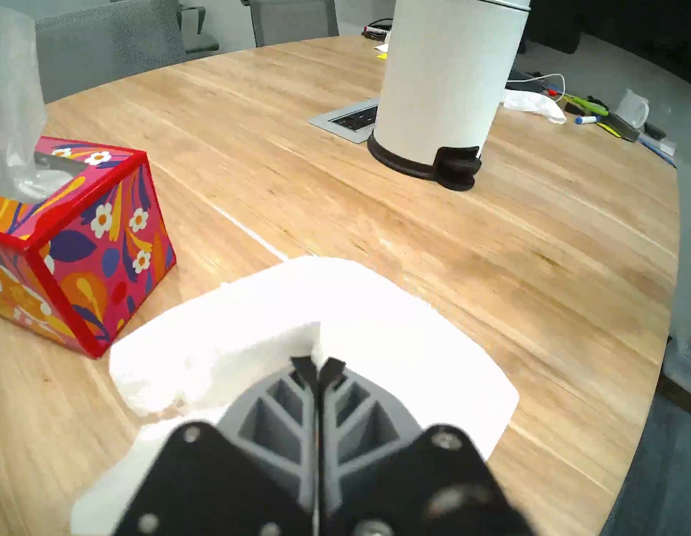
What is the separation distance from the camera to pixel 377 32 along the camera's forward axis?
124.4cm

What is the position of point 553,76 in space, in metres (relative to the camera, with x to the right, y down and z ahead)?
(0.718, -0.653, 1.109)

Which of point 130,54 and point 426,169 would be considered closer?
point 426,169

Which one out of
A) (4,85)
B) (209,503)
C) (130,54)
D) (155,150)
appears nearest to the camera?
(209,503)

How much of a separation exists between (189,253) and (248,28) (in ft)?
6.774

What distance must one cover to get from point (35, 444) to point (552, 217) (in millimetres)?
613

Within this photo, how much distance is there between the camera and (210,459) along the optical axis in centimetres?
6.5

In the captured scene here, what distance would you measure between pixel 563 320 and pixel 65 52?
3.543 ft

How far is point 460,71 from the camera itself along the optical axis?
408 millimetres

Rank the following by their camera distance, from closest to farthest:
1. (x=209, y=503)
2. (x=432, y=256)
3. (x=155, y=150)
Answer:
(x=209, y=503) → (x=432, y=256) → (x=155, y=150)

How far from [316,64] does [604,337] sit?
0.896 meters

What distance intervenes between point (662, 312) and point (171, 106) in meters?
0.820

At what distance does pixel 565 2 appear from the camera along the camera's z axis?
0.865 metres

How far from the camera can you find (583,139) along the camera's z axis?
0.750m

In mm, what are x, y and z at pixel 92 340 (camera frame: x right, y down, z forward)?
(-188, 54, 233)

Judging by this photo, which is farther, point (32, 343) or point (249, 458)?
point (32, 343)

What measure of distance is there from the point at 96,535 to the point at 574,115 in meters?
1.208

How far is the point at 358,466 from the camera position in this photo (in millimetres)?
68

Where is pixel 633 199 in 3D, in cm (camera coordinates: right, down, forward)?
(51.7, -12.3, 57.2)

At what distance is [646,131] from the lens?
3.051ft

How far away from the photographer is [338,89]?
75.6cm

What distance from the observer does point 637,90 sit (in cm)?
94.6
